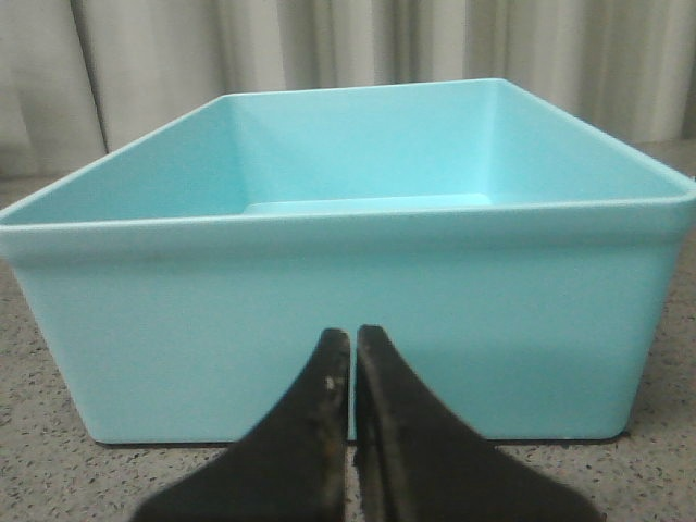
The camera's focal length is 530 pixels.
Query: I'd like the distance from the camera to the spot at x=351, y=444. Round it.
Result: 8 inches
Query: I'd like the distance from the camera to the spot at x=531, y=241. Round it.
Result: 7 inches
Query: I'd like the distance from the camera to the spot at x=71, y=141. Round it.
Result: 26 inches
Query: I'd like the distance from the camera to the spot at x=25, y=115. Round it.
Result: 26 inches
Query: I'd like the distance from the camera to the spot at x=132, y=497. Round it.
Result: 8 inches
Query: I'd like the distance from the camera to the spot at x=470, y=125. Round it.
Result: 18 inches
